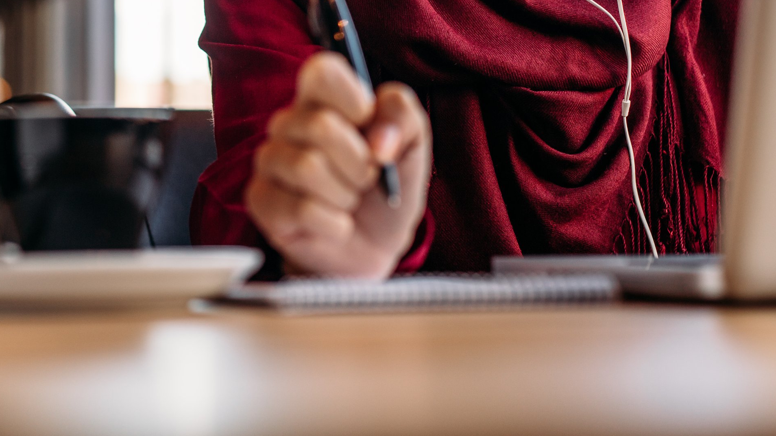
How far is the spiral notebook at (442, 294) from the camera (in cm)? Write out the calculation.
Opposite edges: (220, 296), (620, 286)
Actual size ~ 20.7 cm
Apparent size = sqrt((620 - 220)**2 + (296 - 286)**2) = 400 px
Focal length ~ 1420 px
Depth = focal length * actual size / apparent size = 1420 * 20.7 / 400 = 73.5 cm
